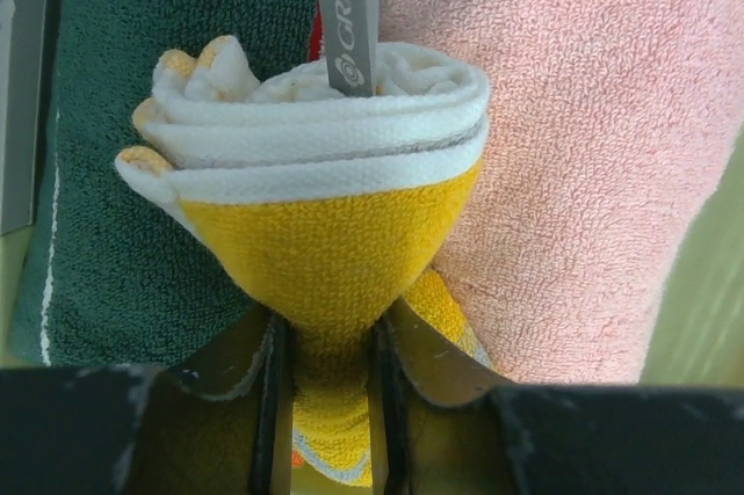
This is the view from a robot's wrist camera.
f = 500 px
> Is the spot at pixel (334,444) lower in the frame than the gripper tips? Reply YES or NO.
YES
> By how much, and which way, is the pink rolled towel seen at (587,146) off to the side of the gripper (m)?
0.060 m to the right
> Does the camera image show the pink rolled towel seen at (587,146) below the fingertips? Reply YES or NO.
NO
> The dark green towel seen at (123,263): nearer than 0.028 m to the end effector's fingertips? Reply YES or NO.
NO
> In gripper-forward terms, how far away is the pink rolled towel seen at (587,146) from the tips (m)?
about 0.006 m
